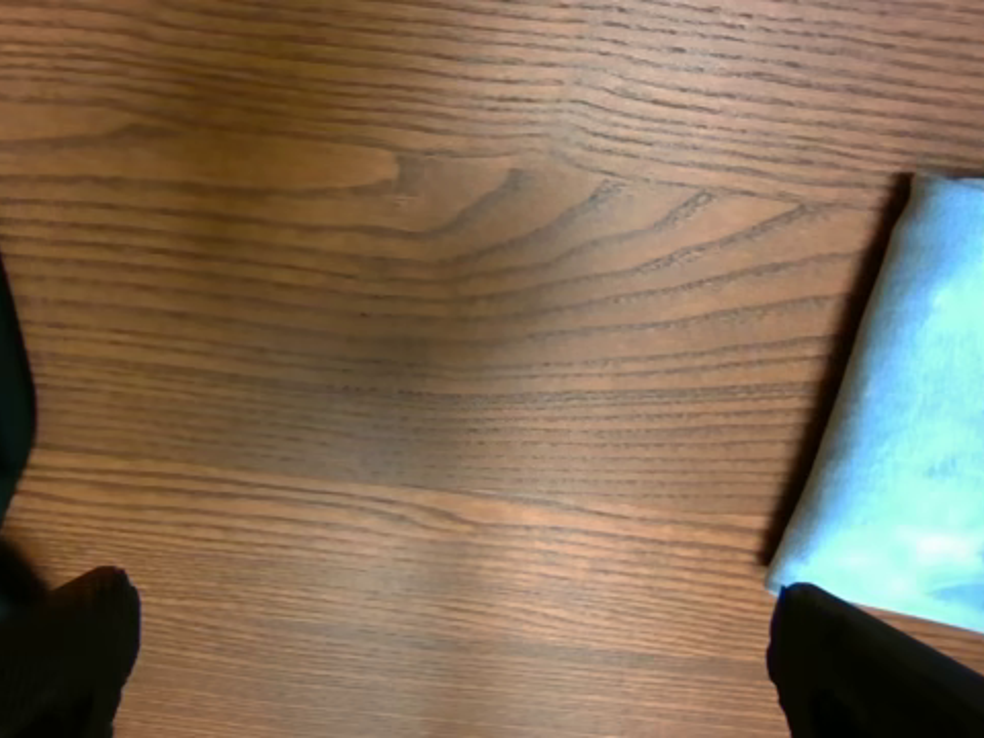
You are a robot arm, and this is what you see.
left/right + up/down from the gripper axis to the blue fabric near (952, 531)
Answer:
Right 18.7 cm / down 9.3 cm.
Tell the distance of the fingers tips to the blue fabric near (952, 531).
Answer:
Roughly 24.5 cm.
